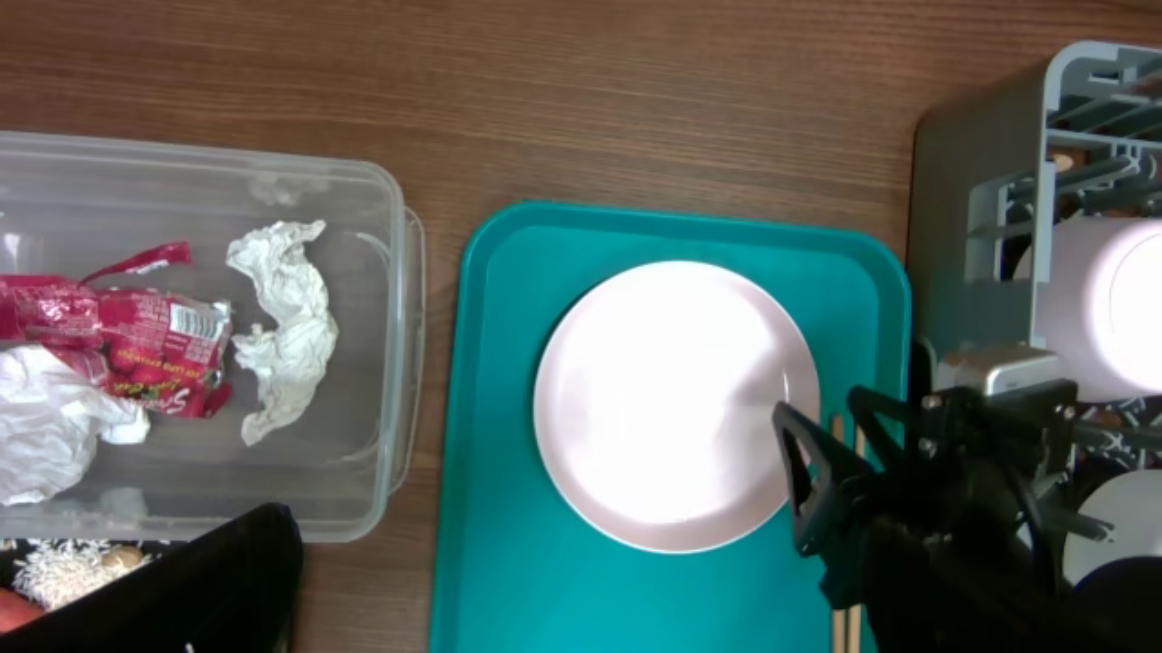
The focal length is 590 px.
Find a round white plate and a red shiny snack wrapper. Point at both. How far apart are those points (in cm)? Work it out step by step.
Round white plate: at (676, 360), depth ≈ 39.5 cm
Red shiny snack wrapper: at (138, 338), depth ≈ 35.1 cm
Offset across the image ≈ 32.9 cm
Depth offset = 39.5 - 35.1 = 4.4 cm
Total distance = sqrt(offset across the image^2 + depth offset^2) = sqrt(32.9^2 + 4.4^2) = 33.2 cm
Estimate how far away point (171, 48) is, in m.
0.382
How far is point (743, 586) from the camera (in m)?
0.398
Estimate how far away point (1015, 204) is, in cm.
33.8
